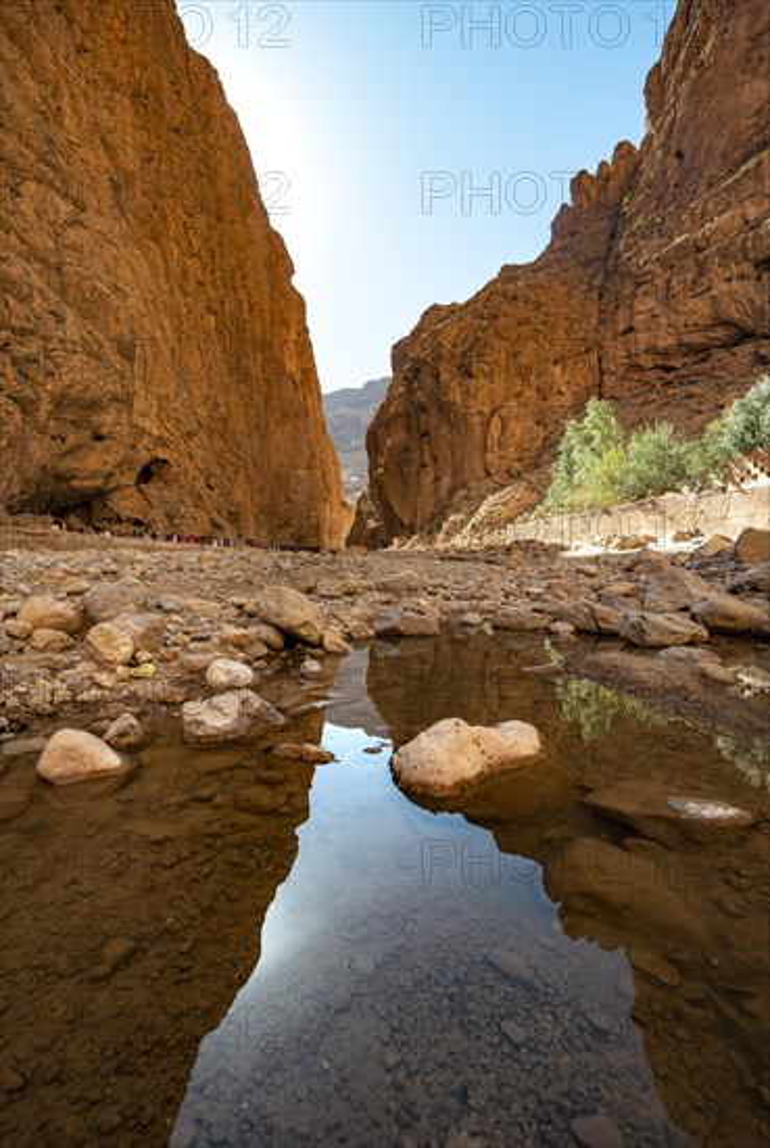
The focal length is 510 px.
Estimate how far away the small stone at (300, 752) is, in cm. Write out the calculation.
Endpoints: (274, 747), (335, 759)
Actual size ≈ 36.4 cm
Size in pixels = √((335 − 274)² + (759 − 747)²) = 62 px
Distance = focal length × actual size ÷ size in pixels = 510 × 36.4 ÷ 62 = 299.4 cm
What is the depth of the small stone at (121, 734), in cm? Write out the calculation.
Endpoints: (108, 745), (138, 720)
Actual size ≈ 23.3 cm
Size in pixels = √((138 − 108)² + (745 − 720)²) = 39 px
Distance = focal length × actual size ÷ size in pixels = 510 × 23.3 ÷ 39 = 304.7 cm
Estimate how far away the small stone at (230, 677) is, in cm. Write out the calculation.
Endpoints: (204, 675), (255, 675)
Actual size ≈ 41.2 cm
Size in pixels = 255 − 204 = 51 px
Distance = focal length × actual size ÷ size in pixels = 510 × 41.2 ÷ 51 = 412.0 cm
